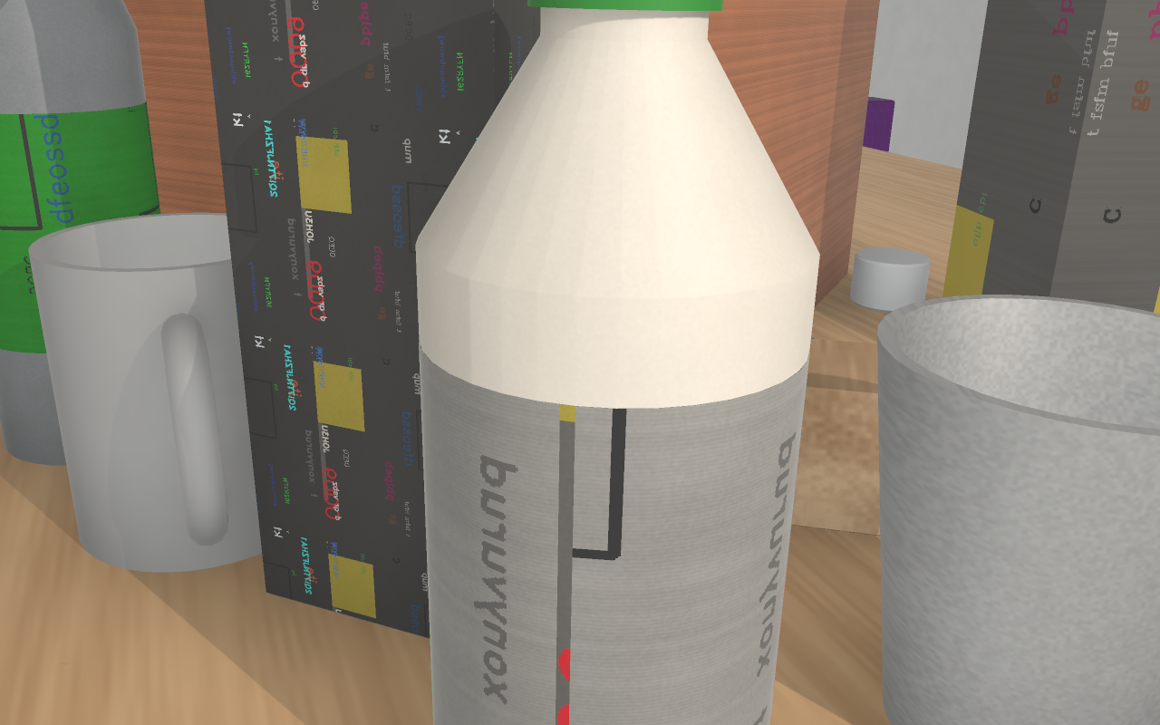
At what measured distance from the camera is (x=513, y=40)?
0.199 metres

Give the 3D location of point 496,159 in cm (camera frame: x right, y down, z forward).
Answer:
(-1.2, -3.0, 14.8)

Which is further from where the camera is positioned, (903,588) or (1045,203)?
(1045,203)

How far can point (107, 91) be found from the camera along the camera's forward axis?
0.307m

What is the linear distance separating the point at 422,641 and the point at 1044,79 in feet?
0.979

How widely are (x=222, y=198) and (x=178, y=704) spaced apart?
0.704ft

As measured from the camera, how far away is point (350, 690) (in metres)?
0.231

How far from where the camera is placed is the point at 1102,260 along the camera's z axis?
1.205 feet

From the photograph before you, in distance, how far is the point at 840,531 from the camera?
30.4 centimetres

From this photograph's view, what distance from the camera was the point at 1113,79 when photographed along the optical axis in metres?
0.343

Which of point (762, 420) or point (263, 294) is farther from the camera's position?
point (263, 294)

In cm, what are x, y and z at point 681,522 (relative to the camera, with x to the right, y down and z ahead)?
(1.5, 2.4, 14.9)

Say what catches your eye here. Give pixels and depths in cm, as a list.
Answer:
- mug (130, 394): 25.6 cm

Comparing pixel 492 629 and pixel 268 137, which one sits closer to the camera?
pixel 492 629

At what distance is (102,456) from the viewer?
0.265 metres

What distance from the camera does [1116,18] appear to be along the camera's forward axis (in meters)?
0.336

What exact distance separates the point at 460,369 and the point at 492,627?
0.143 ft

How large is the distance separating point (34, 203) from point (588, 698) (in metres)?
0.244
